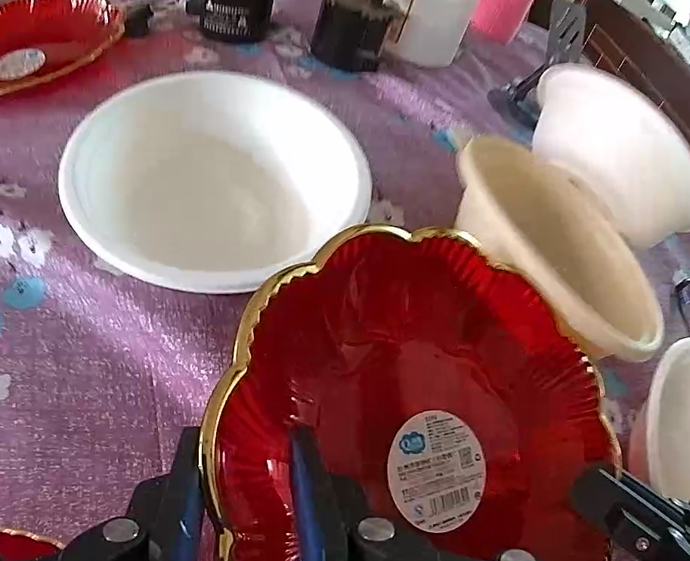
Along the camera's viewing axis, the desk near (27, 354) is 15.6 cm out.
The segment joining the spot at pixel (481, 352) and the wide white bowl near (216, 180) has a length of 15.2 cm.
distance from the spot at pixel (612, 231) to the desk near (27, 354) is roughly 32.7 cm
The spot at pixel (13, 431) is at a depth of 13.7 cm.
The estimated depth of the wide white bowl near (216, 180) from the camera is 22.8 cm.
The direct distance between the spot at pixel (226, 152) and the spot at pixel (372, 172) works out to 9.1 cm.
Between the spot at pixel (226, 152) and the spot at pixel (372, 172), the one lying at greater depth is the spot at pixel (372, 172).
